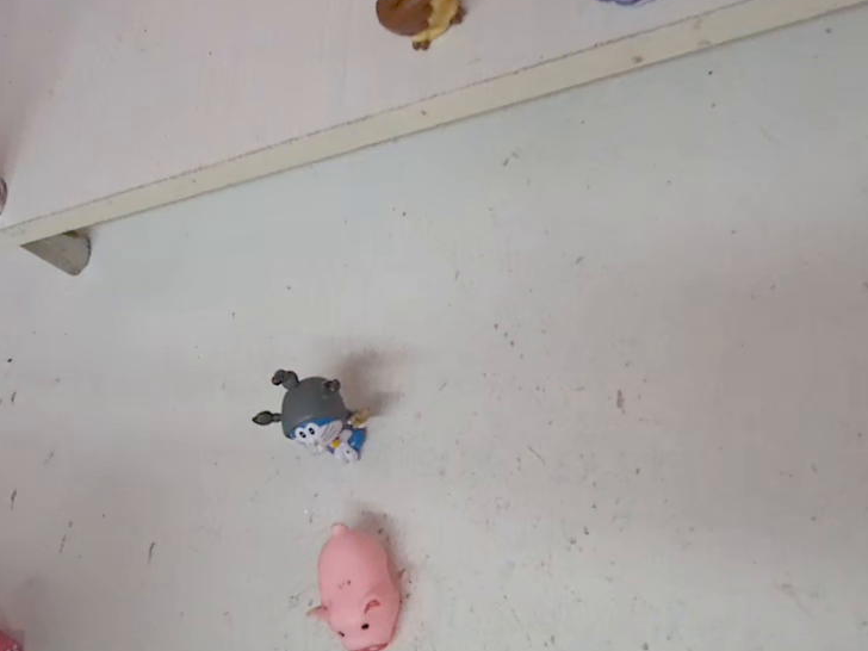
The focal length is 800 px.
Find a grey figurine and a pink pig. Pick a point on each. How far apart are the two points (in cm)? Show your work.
Grey figurine: at (317, 422), depth ≈ 35.0 cm
Pink pig: at (358, 611), depth ≈ 32.9 cm
Offset across the image ≈ 7.5 cm
Depth offset = 35.0 - 32.9 = 2.1 cm
Straight-line distance = √(offset across the image² + depth offset²) = √(7.5² + 2.1²) = 7.8 cm
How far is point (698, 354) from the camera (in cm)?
31.4
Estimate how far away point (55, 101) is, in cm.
45.7
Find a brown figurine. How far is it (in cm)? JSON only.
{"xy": [421, 10], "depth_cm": 31.2}
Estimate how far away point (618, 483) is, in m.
0.315
